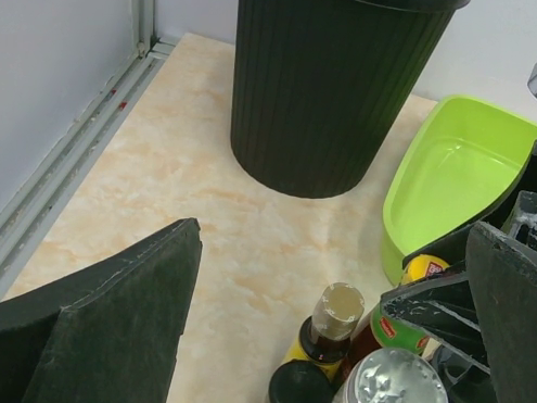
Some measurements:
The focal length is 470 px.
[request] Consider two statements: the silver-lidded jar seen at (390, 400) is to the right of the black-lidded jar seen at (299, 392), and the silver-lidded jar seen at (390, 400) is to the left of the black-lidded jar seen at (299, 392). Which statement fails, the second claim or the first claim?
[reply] the second claim
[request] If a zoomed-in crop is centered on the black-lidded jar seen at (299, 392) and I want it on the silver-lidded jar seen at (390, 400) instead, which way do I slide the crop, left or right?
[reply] right
